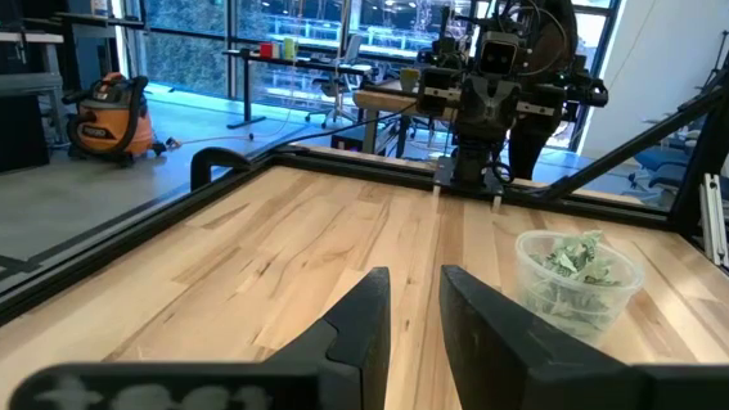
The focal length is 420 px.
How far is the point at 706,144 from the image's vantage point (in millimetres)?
620

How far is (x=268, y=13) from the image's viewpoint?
14.038ft

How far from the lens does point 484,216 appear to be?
0.663 metres

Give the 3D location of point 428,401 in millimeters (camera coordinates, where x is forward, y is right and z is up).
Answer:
(301, 47, -145)

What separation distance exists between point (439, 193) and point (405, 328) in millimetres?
394

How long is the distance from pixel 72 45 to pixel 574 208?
3875 millimetres

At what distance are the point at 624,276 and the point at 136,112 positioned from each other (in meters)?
3.317

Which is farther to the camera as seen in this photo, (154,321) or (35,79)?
(35,79)

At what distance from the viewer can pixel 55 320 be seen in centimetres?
34.5

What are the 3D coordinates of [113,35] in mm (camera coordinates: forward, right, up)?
(3589, -2110, 1429)

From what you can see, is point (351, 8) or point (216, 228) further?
point (351, 8)

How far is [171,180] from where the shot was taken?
292.7 centimetres

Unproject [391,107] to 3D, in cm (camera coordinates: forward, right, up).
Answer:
(198.6, 13.0, 46.3)

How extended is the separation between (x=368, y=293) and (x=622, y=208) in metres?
0.784

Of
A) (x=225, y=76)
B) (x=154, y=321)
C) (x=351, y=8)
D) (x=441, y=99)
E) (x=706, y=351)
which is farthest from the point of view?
(x=225, y=76)

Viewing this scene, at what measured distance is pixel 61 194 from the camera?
2.541 metres

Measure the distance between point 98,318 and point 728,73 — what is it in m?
0.843

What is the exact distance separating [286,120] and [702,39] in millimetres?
3880

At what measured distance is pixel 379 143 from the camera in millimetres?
2215

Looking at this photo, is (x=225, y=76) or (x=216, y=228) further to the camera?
(x=225, y=76)

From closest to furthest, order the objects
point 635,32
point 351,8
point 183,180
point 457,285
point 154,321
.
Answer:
point 457,285 < point 154,321 < point 183,180 < point 635,32 < point 351,8

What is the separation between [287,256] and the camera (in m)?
0.480

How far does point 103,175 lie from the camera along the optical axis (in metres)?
2.901
